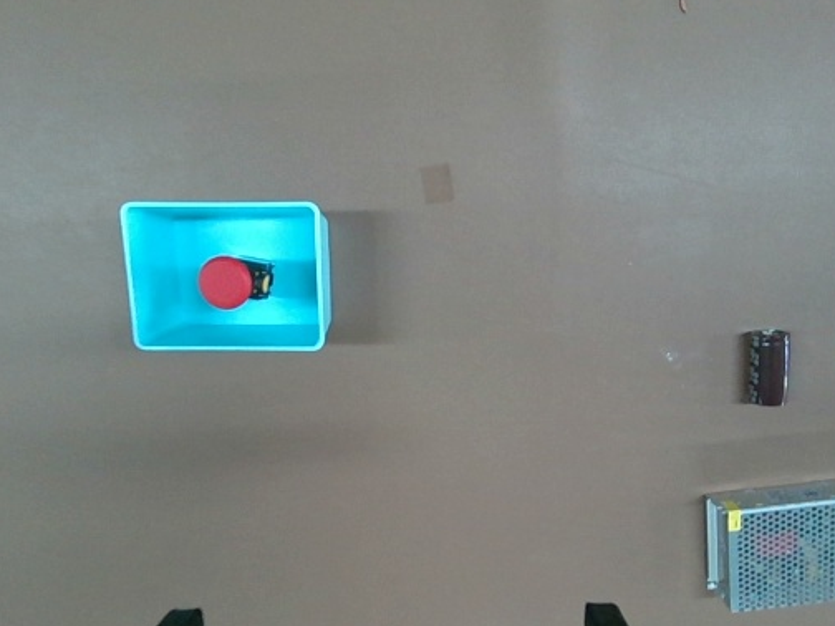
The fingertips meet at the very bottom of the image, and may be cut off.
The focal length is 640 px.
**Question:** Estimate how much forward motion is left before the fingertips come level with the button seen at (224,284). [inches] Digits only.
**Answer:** 12.3

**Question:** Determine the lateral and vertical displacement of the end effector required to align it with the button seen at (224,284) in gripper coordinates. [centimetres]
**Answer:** left: 14.7; up: 10.4

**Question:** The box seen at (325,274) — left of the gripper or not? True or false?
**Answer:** True.

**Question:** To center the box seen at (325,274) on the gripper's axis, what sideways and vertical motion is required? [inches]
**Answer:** left: 3.1; up: 4.5

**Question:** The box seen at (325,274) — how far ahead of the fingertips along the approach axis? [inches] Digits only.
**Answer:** 13.9

